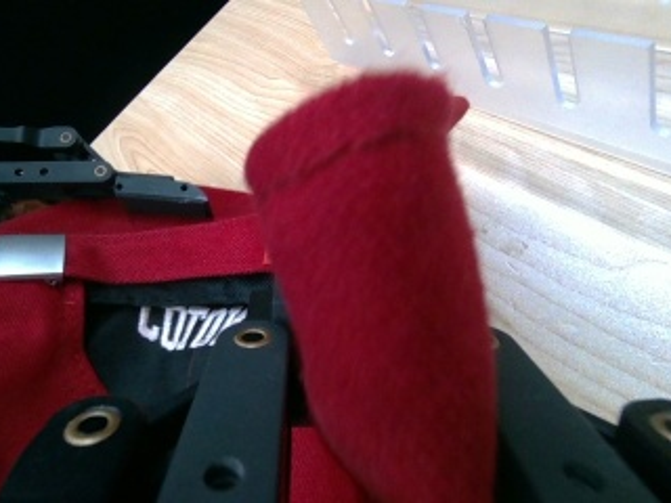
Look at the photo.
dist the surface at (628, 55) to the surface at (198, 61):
387 mm.
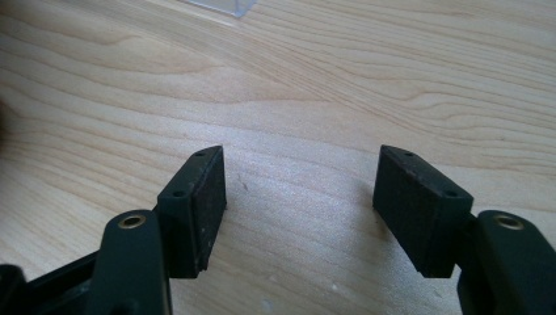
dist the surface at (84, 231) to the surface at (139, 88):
70 mm.
